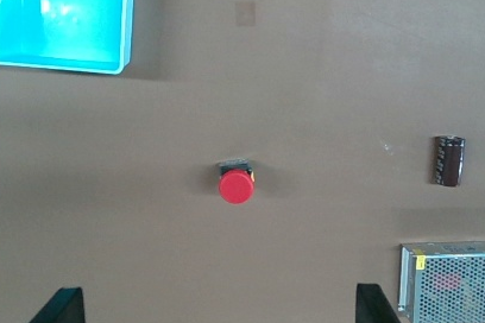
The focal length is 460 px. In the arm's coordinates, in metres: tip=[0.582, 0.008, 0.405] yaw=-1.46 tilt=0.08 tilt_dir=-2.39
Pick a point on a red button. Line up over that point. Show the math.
Red button: pixel (237, 183)
Going straight down, the gripper lands at: (227, 122)
Offset right in the picture ≈ 0.010 m
Offset up in the picture ≈ -0.057 m
Picture right, in the arm's axes = (cos(yaw), sin(yaw)) = (cos(-1.46), sin(-1.46)) = (0.111, -0.994)
Picture up, in the arm's axes = (-sin(yaw), cos(yaw)) = (0.994, 0.111)
Move = offset right × picture right + offset up × picture up = 0.010 × (0.111, -0.994) + (-0.057) × (0.994, 0.111) = (-0.056, -0.016) m
New position = tip + move = (0.582, 0.008) + (-0.056, -0.016) = (0.526, -0.008) m
Distance to move = √((-0.056)² + (-0.016)²) = 0.058 m
Lined up already (within 0.02 m)? 0.058 ≥ 0.02, so no
